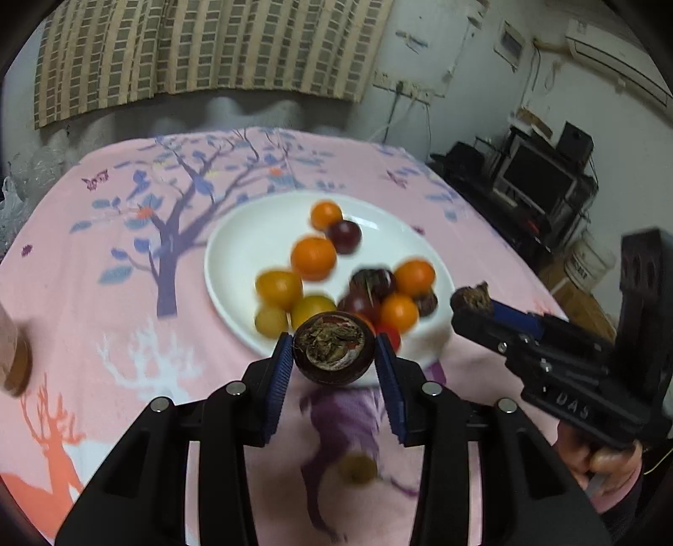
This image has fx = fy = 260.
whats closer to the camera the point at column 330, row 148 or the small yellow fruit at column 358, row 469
small yellow fruit at column 358, row 469
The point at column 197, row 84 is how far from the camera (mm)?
592
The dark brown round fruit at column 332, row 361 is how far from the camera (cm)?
10.6
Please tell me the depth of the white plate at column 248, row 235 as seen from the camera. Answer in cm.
27.1
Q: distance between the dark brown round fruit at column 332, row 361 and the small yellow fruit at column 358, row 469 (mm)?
111
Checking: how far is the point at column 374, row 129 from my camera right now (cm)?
107.3
